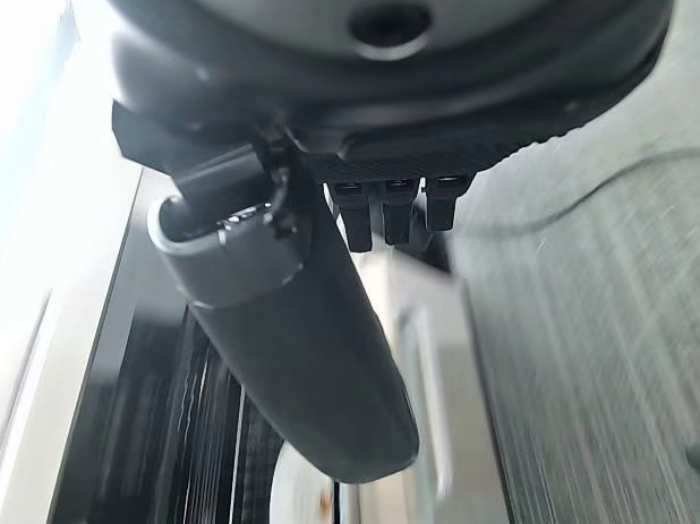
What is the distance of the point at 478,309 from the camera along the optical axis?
72.0 cm

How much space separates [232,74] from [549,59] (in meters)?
0.040

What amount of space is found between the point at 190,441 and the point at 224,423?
1.81 inches

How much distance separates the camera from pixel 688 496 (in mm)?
424

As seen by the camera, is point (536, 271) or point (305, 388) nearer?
point (305, 388)

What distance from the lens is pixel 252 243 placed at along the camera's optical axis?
5.4cm

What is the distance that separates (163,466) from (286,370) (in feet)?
1.469

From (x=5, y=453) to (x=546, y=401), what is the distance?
0.717 metres

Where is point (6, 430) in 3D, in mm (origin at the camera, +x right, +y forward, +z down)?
(-316, 305, 155)

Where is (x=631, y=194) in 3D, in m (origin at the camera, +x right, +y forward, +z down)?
(0.480, 0.573, -0.116)

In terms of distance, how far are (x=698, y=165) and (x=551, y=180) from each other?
0.709ft

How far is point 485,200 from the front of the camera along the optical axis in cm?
78.4

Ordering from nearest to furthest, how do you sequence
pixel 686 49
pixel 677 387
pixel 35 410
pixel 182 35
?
pixel 182 35, pixel 35 410, pixel 677 387, pixel 686 49

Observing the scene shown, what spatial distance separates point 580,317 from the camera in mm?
578

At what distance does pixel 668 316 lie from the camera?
0.495 meters

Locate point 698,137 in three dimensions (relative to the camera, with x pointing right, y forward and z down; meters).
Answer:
(0.551, 0.525, -0.197)

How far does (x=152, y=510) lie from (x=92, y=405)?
13.6 cm

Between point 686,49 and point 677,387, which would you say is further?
point 686,49

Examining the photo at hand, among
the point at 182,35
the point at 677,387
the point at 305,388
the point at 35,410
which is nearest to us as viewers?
the point at 182,35

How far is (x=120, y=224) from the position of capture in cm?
44.9

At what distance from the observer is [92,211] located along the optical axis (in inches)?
16.83

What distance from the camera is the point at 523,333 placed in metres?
0.640

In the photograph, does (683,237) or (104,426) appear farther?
(683,237)
